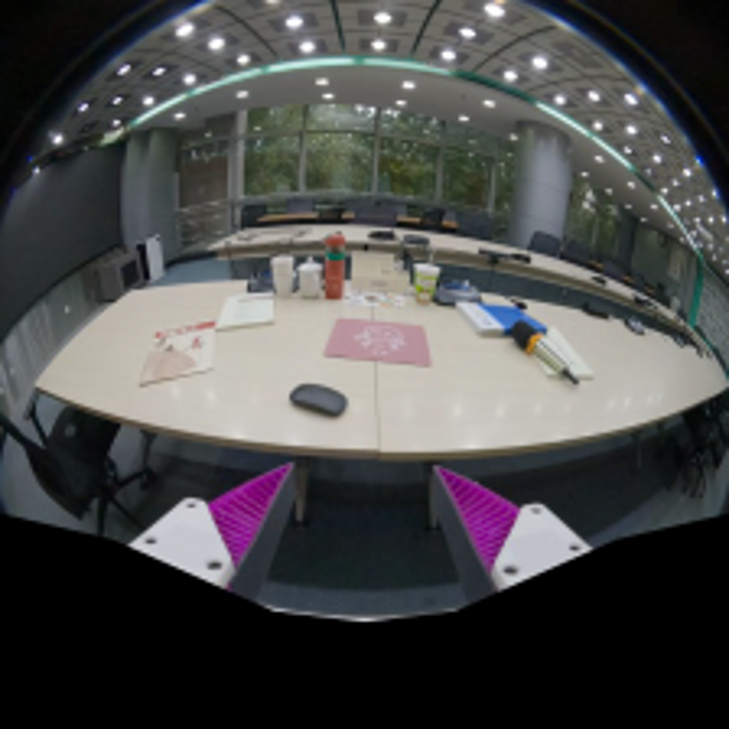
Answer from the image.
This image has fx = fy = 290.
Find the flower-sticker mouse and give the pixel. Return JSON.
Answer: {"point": null}
